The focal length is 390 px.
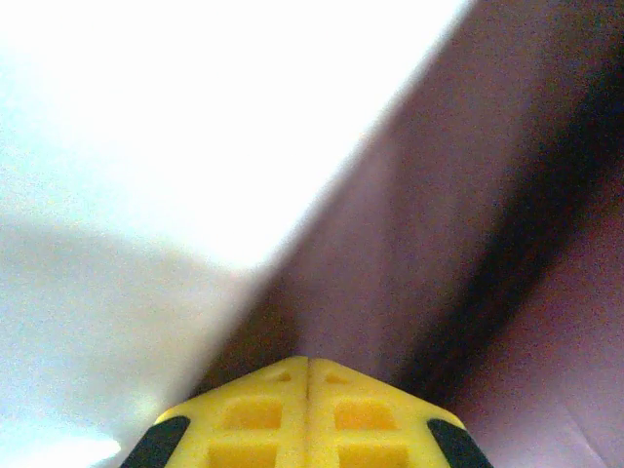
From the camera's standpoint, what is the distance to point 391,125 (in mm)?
83

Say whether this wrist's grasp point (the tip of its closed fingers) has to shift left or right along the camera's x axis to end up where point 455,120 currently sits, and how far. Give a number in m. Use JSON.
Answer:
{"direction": "right", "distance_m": 0.037}

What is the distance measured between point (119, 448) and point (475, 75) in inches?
4.52

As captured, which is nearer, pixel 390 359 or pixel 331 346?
pixel 331 346

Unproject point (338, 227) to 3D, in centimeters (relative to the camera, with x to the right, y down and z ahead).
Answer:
(0.8, -0.2, 8.8)

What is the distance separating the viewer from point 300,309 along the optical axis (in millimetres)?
93

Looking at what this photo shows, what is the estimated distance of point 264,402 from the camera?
0.235 feet

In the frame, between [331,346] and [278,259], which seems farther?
[331,346]

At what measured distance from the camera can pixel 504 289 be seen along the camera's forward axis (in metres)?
0.146

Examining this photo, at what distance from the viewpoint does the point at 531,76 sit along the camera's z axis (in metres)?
0.106

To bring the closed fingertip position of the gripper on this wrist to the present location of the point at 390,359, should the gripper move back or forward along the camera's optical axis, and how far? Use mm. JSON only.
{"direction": "forward", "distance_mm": 39}

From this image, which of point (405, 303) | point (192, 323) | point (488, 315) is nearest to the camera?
point (192, 323)

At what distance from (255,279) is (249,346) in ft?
0.060

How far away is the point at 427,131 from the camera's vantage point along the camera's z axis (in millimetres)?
92

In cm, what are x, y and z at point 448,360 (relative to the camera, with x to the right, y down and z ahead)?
(5.8, 4.9, 15.3)

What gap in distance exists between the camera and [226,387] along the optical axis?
0.074 m

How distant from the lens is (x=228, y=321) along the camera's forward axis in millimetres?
80

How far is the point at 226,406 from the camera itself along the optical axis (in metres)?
0.069

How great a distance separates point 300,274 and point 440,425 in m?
0.041

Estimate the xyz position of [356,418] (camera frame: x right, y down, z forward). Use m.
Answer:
(0.010, 0.035, 0.073)

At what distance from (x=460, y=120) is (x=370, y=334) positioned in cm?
6.7

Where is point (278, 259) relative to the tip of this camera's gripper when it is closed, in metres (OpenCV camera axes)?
(-0.007, -0.030, -0.013)

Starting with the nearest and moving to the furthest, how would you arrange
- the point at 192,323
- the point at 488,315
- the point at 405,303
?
the point at 192,323, the point at 405,303, the point at 488,315

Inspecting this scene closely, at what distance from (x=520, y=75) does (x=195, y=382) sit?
0.112 metres

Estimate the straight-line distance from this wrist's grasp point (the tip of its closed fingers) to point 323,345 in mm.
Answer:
14
